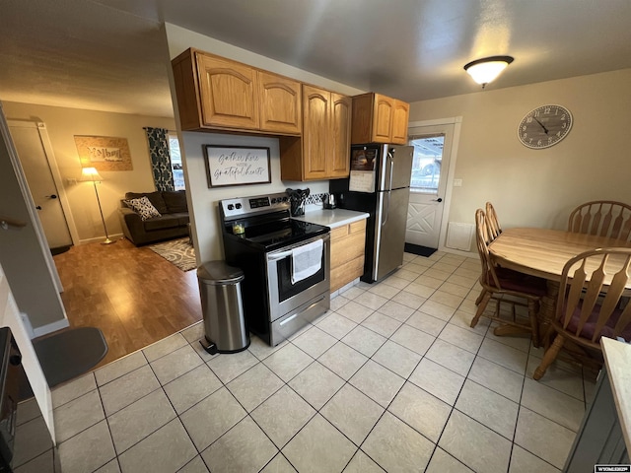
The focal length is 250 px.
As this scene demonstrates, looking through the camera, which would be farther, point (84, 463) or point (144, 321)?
point (144, 321)

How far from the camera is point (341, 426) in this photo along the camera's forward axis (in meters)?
1.43

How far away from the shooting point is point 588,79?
2.71 meters

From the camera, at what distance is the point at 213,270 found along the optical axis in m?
1.96

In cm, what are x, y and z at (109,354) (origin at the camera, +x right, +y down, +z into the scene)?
(-161, 92, 196)

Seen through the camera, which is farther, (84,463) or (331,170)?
(331,170)

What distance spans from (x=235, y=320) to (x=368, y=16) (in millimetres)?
2318

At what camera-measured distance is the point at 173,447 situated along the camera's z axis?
133cm

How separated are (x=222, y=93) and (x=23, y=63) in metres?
2.25

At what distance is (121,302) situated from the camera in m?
2.69

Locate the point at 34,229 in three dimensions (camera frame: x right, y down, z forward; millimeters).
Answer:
(-2299, -60, 2045)

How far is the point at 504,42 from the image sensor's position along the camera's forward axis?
202 centimetres

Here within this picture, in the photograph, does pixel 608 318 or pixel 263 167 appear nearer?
pixel 608 318

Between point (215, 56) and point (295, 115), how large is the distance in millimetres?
726

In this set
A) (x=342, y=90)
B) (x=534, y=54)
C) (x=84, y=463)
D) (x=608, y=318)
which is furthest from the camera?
(x=342, y=90)

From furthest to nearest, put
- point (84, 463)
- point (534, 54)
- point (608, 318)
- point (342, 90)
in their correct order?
1. point (342, 90)
2. point (534, 54)
3. point (608, 318)
4. point (84, 463)

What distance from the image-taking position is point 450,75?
2.77 meters

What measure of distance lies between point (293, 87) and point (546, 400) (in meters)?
2.85

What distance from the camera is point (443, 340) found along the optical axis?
2.11 meters

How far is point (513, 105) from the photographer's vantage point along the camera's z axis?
10.4 feet

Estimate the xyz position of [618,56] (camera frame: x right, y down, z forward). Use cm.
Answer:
(273, -162, 225)

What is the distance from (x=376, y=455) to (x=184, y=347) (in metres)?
1.59

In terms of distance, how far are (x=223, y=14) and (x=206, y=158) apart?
3.09ft
